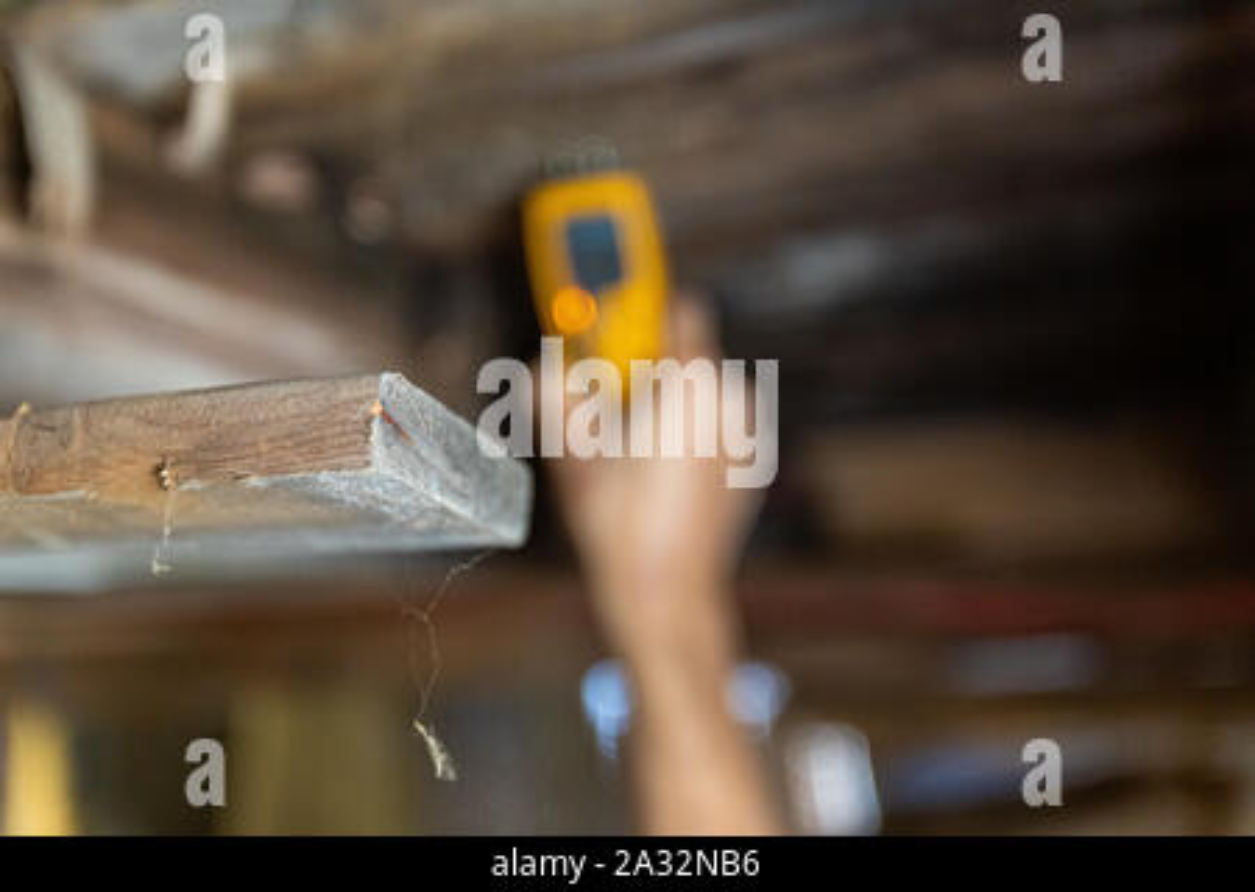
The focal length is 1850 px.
For the handheld measuring device near (598, 266), the width is 0.063 metres.
A grasp on the digital display screen near (595, 252) requires a jaw opening of about 0.023 metres.
Physically, the digital display screen near (595, 252) is about 0.033 metres in length.
In the real scene, the digital display screen near (595, 252) and the handheld measuring device near (598, 266) are separated by 0.008 metres, point to point.
